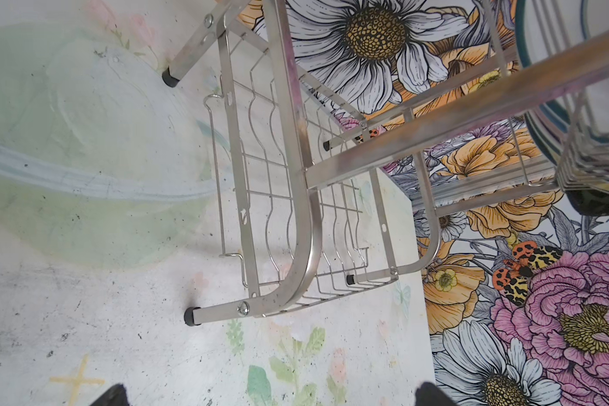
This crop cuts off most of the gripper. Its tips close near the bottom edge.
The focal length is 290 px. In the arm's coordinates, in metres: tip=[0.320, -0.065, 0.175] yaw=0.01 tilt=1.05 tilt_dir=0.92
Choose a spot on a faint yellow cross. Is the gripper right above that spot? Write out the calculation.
Faint yellow cross: at (76, 381)
Where the gripper would land: (97, 363)
Gap right in the picture ≈ -0.011 m
Gap up in the picture ≈ -0.010 m
Picture right, in the arm's axes = (cos(yaw), sin(yaw)) = (cos(0.01), sin(0.01)) = (1.000, 0.010)
Picture up, in the arm's axes = (-sin(yaw), cos(yaw)) = (-0.010, 1.000)
Move = gap right × picture right + gap up × picture up = -0.011 × (1.000, 0.010) + (-0.010) × (-0.010, 1.000) = (-0.011, -0.010) m
Goal = tip + move = (0.320, -0.065) + (-0.011, -0.010) = (0.309, -0.075) m
Length of the move = √((-0.011)² + (-0.010)²) = 0.015 m
Lined up (within 0.02 m)? 0.015 < 0.02, so yes
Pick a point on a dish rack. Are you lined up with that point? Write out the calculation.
Dish rack: at (303, 254)
Where the gripper would land: (97, 363)
Gap right in the picture ≈ 0.062 m
Gap up in the picture ≈ 0.062 m
Picture right, in the arm's axes = (cos(yaw), sin(yaw)) = (cos(0.01), sin(0.01)) = (1.000, 0.010)
Picture up, in the arm's axes = (-sin(yaw), cos(yaw)) = (-0.010, 1.000)
Move = gap right × picture right + gap up × picture up = 0.062 × (1.000, 0.010) + 0.062 × (-0.010, 1.000) = (0.061, 0.063) m
Goal = tip + move = (0.320, -0.065) + (0.061, 0.063) = (0.381, -0.002) m
Length of the move = √(0.061² + 0.063²) = 0.088 m
Lined up (within 0.02 m)? 0.088 ≥ 0.02, so no
